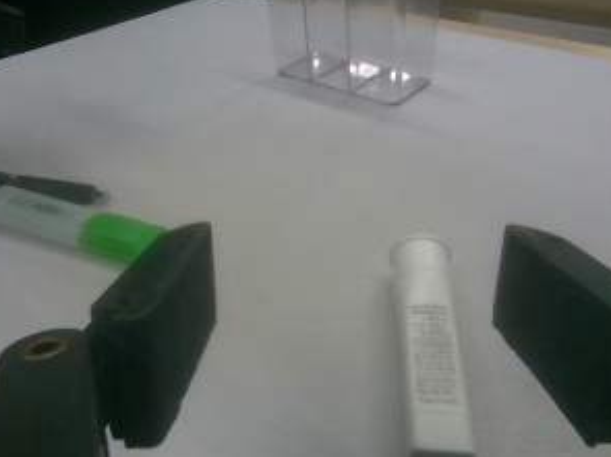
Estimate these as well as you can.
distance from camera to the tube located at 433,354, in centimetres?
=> 15.3
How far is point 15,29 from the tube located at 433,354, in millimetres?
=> 281
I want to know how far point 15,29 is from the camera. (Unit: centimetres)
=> 25.6
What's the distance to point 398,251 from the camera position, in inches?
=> 7.6
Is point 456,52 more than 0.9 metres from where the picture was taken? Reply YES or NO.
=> NO
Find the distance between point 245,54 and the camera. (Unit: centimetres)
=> 43.8
